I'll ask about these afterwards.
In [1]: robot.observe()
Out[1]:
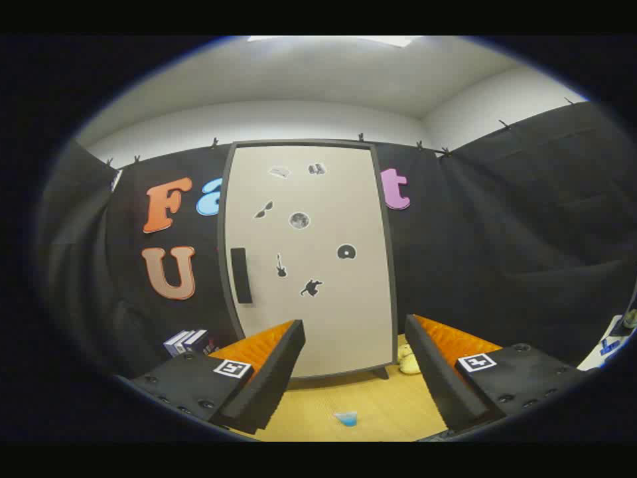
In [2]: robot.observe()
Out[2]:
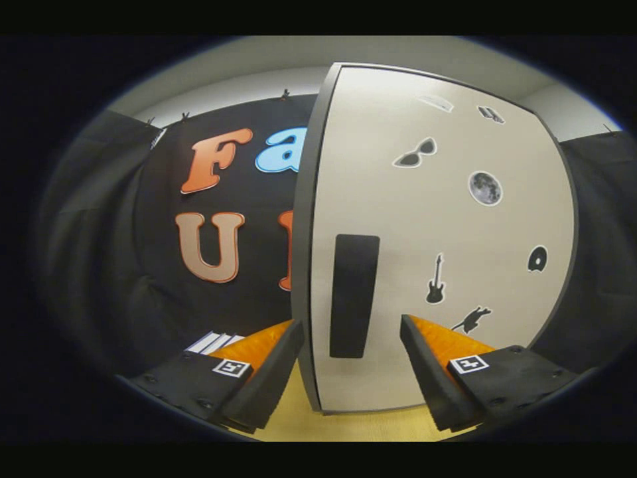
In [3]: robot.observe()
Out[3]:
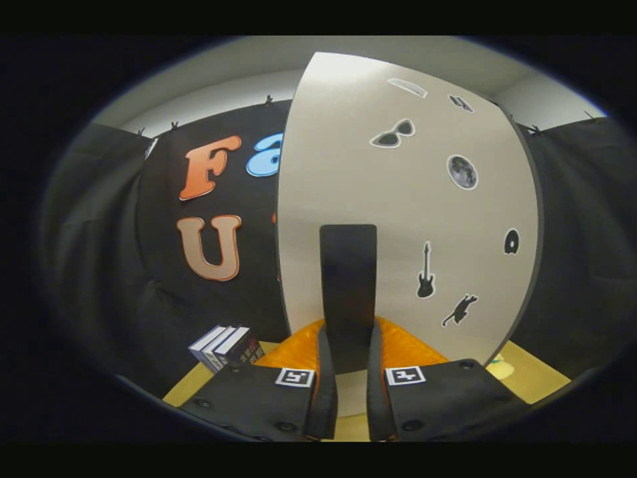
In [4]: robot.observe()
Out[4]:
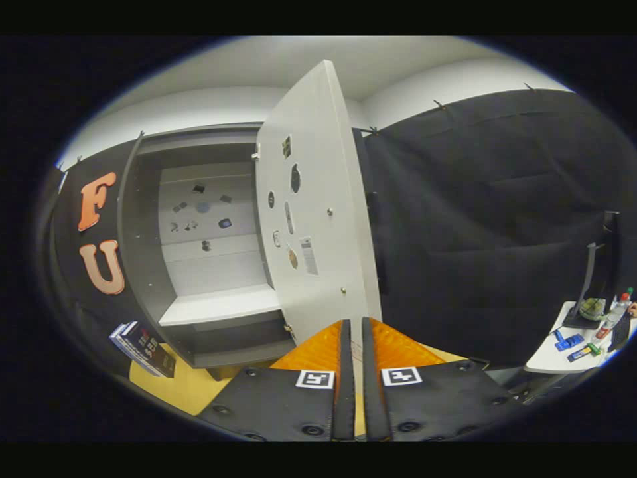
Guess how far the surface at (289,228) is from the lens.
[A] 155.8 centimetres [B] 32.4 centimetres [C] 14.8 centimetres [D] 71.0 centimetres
B
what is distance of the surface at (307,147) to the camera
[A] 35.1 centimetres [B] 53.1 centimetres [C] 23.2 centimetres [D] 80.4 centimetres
C
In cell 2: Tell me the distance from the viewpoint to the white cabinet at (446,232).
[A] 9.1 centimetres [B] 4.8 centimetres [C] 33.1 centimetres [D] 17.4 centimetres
D
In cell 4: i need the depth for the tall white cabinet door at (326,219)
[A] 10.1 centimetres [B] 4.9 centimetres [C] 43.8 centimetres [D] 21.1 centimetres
D
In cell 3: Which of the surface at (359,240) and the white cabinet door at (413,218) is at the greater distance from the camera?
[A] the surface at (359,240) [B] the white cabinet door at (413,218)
B
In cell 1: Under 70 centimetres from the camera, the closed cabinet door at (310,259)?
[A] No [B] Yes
B
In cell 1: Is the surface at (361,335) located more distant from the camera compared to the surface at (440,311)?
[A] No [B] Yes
A
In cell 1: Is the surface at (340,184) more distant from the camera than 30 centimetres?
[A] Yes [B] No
A
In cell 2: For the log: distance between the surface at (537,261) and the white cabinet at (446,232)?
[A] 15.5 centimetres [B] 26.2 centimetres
A
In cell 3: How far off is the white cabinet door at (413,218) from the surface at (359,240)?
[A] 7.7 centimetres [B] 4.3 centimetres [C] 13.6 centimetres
A
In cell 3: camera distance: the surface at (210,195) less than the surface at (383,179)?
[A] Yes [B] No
B
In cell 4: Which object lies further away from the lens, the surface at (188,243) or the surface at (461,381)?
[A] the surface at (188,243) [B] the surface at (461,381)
A
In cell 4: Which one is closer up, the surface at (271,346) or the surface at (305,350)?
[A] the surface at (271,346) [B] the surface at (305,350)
B
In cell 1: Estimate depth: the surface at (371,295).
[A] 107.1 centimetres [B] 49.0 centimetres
B
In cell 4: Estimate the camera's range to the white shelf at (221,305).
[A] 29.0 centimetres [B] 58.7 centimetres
B
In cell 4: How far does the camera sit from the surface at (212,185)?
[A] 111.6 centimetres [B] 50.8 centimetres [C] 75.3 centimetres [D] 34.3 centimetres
C
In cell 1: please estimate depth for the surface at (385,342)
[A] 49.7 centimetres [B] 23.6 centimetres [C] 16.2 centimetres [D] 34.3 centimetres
A
